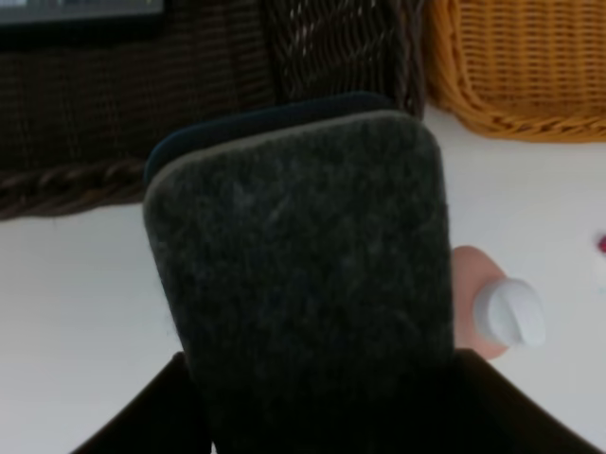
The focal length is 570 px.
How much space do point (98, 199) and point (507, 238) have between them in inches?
10.70

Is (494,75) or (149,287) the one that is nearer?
(149,287)

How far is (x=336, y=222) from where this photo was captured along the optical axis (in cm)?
8.7

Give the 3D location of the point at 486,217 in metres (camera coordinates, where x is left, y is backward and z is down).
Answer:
(-0.116, -0.377, -0.009)

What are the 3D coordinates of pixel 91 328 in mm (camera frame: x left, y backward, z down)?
(110, -293, 50)

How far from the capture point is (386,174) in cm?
8.7

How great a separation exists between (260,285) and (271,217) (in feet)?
0.036

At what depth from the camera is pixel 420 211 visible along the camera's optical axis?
0.090 m

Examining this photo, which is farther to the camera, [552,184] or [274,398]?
[552,184]

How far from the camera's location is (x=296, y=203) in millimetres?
84

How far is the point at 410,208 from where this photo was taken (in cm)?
8.9

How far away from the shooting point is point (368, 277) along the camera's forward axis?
91 millimetres

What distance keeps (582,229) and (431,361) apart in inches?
13.86

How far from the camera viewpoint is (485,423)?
8.0cm

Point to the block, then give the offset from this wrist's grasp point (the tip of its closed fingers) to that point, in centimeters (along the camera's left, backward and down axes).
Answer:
(303, 284), offset (0.4, 3.5, -2.2)

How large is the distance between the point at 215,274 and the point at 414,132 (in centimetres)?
3.7

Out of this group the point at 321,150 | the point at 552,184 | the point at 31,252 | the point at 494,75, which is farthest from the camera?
the point at 552,184

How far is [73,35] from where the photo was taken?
27.2 cm
